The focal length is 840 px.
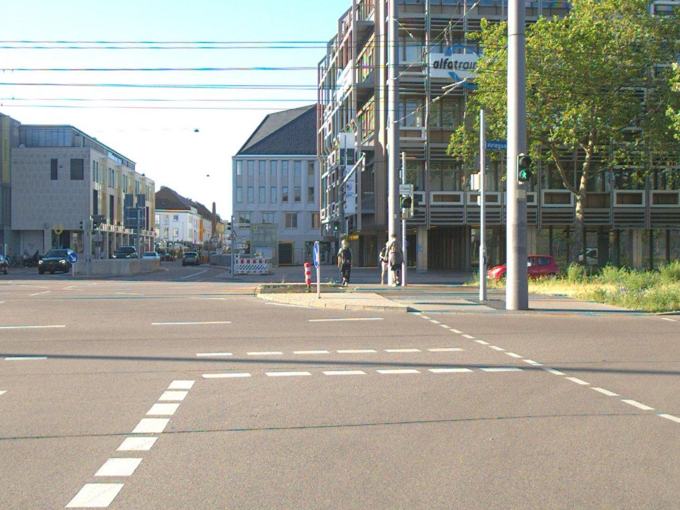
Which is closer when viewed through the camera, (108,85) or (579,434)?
(579,434)

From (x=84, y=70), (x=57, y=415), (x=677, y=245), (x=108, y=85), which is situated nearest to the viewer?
(x=57, y=415)

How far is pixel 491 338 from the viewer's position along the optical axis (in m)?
13.5

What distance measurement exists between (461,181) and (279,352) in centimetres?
4621

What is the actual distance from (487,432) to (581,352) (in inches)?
214

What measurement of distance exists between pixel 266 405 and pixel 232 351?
12.6ft

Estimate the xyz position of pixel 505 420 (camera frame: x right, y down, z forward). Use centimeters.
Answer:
(148, 141, 759)

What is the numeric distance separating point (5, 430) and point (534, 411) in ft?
15.2

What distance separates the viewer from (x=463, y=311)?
17740 mm

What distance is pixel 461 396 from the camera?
8.54m

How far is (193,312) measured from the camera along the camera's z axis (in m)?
17.3

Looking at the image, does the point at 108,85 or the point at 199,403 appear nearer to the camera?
the point at 199,403

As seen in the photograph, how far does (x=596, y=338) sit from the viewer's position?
44.9 feet

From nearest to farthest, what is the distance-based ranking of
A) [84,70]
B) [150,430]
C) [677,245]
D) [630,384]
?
[150,430] < [630,384] < [84,70] < [677,245]

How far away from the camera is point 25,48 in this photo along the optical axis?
74.3 feet

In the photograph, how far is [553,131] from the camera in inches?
1969

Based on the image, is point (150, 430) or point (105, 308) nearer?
point (150, 430)

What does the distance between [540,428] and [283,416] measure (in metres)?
2.21

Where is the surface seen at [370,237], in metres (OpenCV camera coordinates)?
(2.84, -1.60, 78.90)

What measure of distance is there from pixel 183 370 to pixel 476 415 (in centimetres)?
390

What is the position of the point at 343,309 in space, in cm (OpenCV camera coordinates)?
(8, 110, 1799)

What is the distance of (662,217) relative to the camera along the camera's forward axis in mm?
57189

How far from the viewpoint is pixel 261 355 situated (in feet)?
37.4
